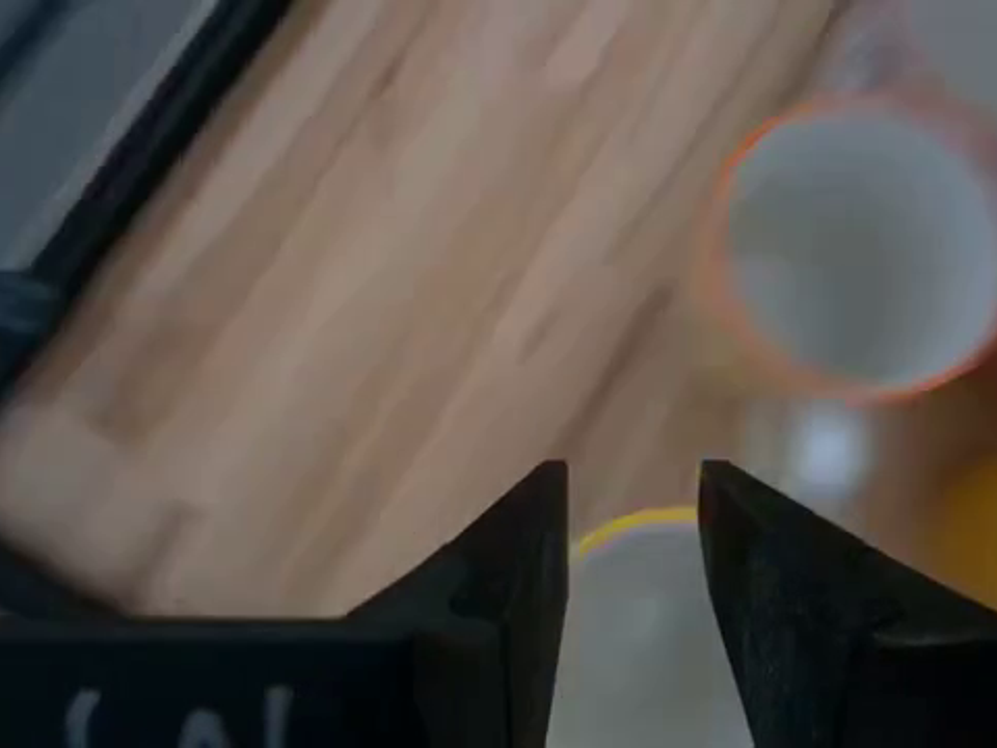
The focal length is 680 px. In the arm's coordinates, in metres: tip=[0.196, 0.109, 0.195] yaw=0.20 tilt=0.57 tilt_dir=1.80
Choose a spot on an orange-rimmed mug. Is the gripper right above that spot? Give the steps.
Orange-rimmed mug: pixel (867, 256)
Spot straight below the gripper: (617, 518)
Error right in the image ≈ 0.067 m
Error up in the image ≈ 0.069 m
Image right, in the arm's axes = (cos(yaw), sin(yaw)) = (cos(0.20), sin(0.20)) = (0.980, 0.199)
Image up, in the arm's axes = (-sin(yaw), cos(yaw)) = (-0.199, 0.980)
Move = error right · image right + error up · image up = 0.067 · (0.980, 0.199) + 0.069 · (-0.199, 0.980) = (0.052, 0.081) m
Goal = tip + move = (0.196, 0.109) + (0.052, 0.081) = (0.248, 0.190) m
Length of the move = √(0.052² + 0.081²) = 0.096 m
Lined up (within 0.02 m)? 0.096 ≥ 0.02, so no
